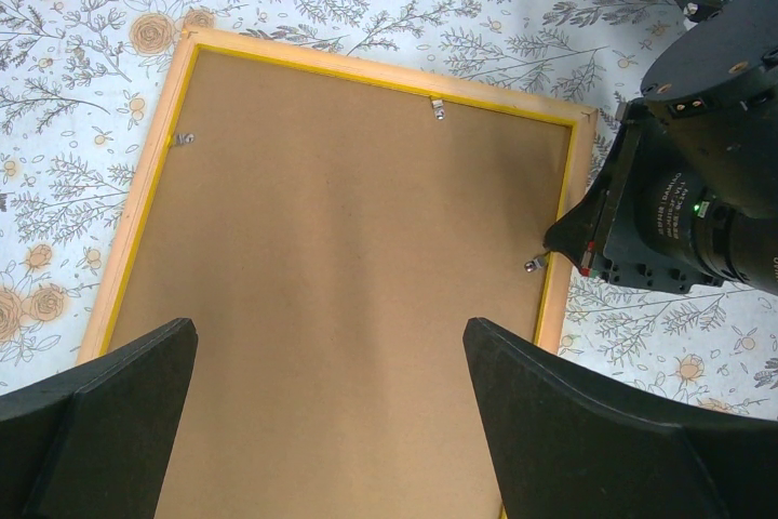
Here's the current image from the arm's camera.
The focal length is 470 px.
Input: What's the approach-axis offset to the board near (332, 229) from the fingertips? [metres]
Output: 0.172 m.
